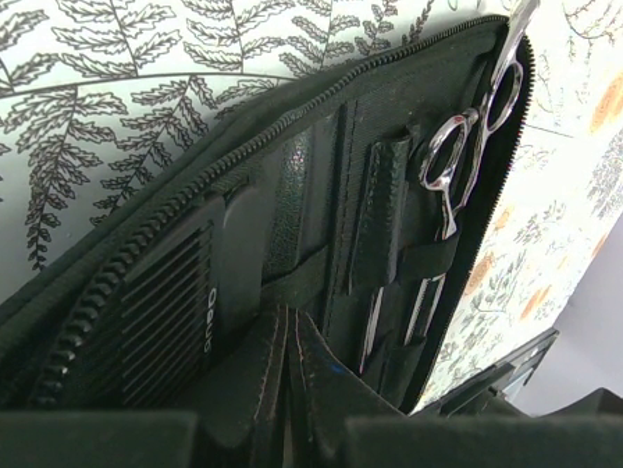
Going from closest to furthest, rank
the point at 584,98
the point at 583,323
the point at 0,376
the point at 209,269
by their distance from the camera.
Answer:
1. the point at 0,376
2. the point at 209,269
3. the point at 584,98
4. the point at 583,323

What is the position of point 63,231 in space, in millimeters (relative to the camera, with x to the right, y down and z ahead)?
(-46, 0, 98)

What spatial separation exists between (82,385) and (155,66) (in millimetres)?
56

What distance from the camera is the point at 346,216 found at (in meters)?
0.15

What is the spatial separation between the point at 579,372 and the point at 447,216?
67.1 cm

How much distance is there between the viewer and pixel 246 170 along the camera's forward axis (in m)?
0.10

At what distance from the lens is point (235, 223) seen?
0.355 feet

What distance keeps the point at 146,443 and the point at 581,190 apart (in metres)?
0.46

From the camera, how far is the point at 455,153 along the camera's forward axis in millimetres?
176

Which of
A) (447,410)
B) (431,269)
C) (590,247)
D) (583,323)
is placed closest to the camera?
(431,269)

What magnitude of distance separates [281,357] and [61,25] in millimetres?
68

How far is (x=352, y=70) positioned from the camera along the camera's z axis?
0.12 metres

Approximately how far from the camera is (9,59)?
78 millimetres

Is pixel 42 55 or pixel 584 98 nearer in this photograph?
pixel 42 55

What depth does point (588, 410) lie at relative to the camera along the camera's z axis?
20.5 cm

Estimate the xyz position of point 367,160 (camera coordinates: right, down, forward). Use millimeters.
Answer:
(15, -20, 150)

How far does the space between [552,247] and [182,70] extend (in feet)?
1.37

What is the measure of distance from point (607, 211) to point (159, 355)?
0.59 meters

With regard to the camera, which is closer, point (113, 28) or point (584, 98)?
point (113, 28)

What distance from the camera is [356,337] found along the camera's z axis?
0.672ft

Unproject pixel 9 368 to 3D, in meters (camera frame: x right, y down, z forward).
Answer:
(-0.045, 0.020, 0.077)

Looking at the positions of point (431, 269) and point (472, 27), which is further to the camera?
point (431, 269)

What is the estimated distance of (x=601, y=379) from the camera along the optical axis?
737mm
